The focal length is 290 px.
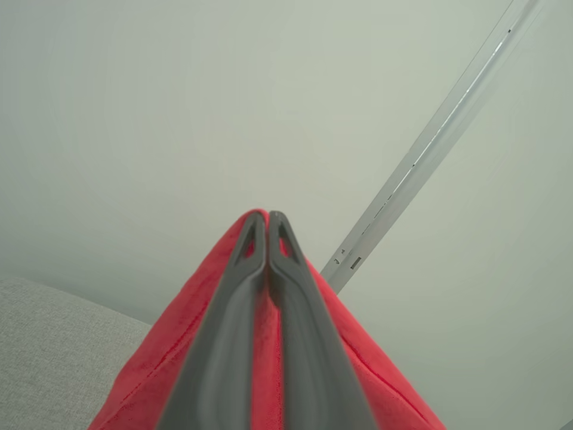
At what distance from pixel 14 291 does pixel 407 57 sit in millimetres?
715

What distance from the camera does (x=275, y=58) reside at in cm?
50.9

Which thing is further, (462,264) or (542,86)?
(462,264)

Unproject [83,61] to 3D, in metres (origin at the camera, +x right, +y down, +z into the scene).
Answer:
(-0.354, -0.270, 0.458)

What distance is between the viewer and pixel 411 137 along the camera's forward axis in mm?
607

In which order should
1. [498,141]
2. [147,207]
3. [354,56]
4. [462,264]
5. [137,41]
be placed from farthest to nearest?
[462,264] → [498,141] → [147,207] → [354,56] → [137,41]

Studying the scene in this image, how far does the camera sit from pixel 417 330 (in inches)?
32.35

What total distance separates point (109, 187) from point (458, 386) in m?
1.12

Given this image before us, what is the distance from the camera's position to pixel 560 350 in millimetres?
936

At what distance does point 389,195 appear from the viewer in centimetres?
65.3

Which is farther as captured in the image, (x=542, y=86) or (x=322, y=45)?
(x=542, y=86)

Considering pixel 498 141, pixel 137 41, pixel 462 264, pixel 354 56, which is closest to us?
pixel 137 41

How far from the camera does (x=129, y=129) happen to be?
51.5cm

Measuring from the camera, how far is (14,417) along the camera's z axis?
222 millimetres

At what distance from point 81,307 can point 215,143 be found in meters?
0.35

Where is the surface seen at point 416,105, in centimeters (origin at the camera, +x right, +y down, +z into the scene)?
(25.2, -21.3, 58.3)

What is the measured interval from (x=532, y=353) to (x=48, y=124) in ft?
4.53

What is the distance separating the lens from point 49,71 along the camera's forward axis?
0.45 m

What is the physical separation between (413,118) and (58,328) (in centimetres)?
67.0

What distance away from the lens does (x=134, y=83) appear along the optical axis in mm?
487

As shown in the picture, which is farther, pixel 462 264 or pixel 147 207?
pixel 462 264

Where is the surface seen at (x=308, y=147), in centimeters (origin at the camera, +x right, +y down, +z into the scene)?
(4.3, -13.5, 58.2)

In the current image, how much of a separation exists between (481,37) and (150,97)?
622 millimetres
